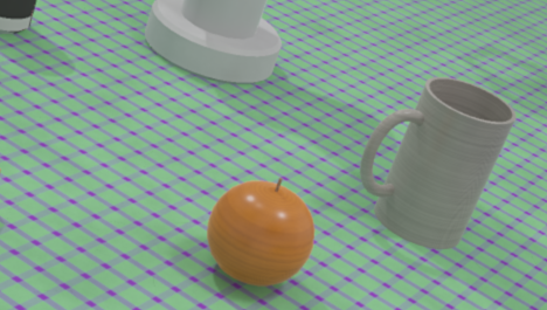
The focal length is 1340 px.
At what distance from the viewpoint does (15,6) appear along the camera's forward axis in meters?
1.147

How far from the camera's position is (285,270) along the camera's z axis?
899 mm

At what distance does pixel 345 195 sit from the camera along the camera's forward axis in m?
1.096

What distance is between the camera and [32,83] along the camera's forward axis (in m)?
1.093

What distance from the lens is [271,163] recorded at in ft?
3.628

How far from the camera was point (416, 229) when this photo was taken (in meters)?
1.055

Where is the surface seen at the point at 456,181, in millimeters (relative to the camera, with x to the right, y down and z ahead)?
(140, 21, 1036)

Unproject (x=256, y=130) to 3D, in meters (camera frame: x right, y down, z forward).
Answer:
(-0.015, -0.021, 1.153)

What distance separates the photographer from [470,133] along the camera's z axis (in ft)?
3.339

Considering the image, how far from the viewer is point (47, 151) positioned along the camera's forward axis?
1000mm

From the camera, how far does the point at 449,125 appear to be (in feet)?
3.344
